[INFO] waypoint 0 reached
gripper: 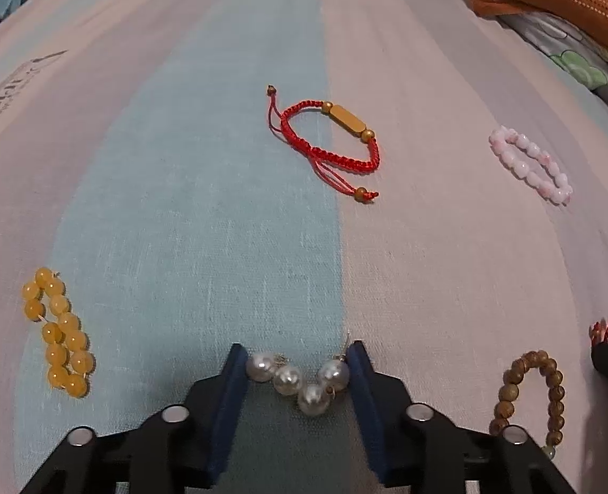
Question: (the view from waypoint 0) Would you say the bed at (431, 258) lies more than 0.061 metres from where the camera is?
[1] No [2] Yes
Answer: 2

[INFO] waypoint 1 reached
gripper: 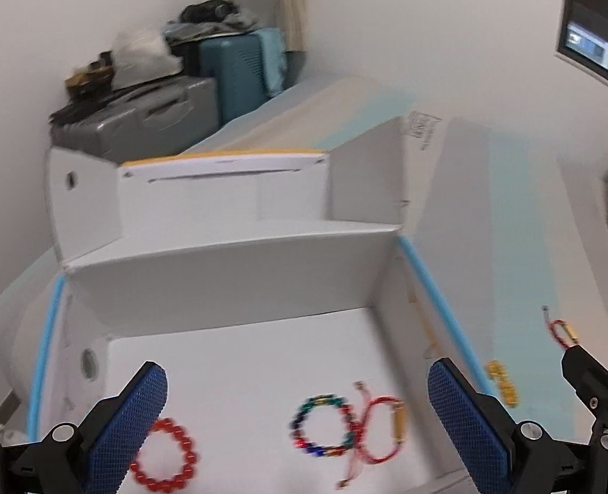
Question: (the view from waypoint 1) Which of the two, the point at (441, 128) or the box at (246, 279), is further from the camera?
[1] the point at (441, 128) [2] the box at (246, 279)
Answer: 1

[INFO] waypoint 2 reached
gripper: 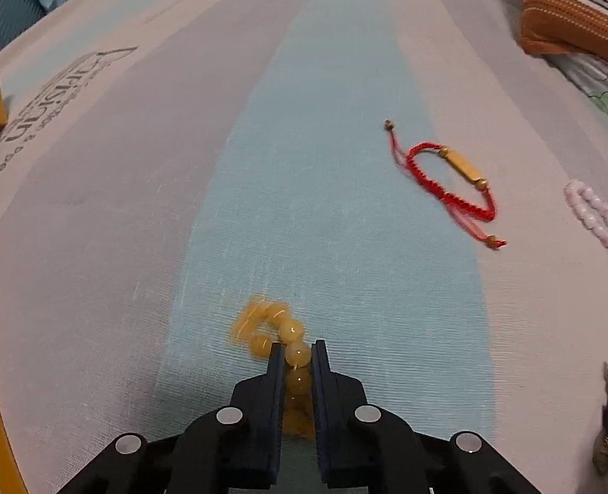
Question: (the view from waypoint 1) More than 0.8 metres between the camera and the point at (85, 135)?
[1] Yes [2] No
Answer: 2

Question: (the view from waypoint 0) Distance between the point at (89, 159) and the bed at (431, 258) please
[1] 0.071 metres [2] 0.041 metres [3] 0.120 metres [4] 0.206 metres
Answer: 4

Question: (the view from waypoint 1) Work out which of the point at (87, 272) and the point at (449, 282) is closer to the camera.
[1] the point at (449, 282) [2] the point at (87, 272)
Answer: 2

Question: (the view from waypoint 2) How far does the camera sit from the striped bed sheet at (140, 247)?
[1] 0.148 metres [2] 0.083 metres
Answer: 1

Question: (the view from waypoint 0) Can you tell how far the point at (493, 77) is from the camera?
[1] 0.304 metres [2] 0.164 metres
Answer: 1

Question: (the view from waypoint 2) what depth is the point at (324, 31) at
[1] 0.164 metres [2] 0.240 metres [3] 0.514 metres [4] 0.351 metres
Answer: 4

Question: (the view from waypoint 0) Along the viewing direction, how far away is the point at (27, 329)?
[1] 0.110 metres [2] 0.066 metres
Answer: 1

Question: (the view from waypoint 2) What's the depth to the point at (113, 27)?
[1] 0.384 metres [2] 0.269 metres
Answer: 1

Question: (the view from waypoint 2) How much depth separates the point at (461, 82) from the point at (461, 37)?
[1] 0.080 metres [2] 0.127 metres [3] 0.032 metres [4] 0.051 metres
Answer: 2

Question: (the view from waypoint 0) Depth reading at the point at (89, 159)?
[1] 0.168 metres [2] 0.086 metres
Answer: 1

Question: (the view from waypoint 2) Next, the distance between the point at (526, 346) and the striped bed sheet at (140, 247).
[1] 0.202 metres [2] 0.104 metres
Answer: 1

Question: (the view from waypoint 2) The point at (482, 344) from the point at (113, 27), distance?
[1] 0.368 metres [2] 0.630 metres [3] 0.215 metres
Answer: 2

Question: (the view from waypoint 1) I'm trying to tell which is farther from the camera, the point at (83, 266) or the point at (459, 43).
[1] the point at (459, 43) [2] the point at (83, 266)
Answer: 1

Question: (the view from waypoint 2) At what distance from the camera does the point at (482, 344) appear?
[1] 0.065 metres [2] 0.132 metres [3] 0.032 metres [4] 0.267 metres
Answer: 2

